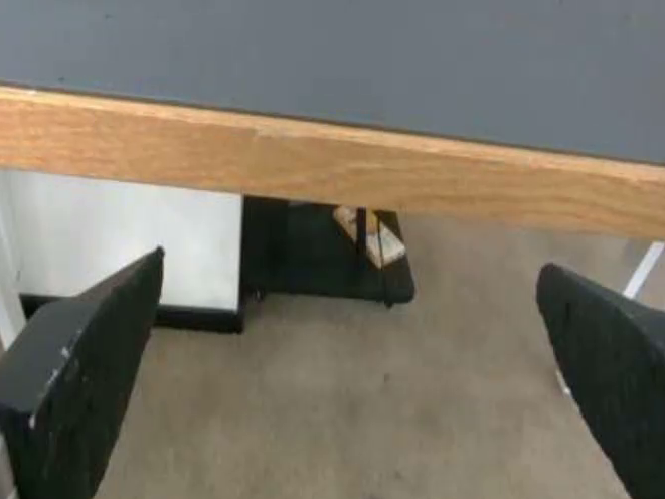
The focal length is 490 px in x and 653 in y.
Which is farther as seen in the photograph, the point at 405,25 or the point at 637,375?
the point at 405,25

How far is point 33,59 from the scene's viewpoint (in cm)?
17.0

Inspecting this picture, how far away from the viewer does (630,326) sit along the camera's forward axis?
9.8 cm

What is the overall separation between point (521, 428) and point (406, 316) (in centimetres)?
32.4

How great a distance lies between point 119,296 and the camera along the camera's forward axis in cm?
10.1

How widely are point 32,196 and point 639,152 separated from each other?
1.032 metres

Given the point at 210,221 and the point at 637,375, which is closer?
the point at 637,375

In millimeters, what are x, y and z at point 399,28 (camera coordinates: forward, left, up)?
(247, -32, 81)

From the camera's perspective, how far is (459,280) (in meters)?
1.363

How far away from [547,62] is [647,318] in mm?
176

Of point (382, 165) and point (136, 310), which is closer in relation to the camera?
point (136, 310)

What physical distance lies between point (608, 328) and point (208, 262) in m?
1.008

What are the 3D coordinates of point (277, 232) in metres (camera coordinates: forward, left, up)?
(1.287, 0.148, 0.031)

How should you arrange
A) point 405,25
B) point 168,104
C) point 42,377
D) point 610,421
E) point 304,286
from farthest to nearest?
point 304,286, point 405,25, point 168,104, point 610,421, point 42,377

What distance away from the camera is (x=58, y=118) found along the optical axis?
0.527 feet

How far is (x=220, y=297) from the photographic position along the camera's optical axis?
43.22 inches

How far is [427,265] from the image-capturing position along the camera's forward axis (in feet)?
4.508

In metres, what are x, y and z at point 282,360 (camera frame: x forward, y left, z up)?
(1.090, 0.115, -0.188)

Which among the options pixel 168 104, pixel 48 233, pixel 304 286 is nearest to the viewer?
pixel 168 104

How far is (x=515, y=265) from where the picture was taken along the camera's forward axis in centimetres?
144.9

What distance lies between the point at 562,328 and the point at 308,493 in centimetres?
85.3

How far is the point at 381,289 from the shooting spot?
123.4 cm
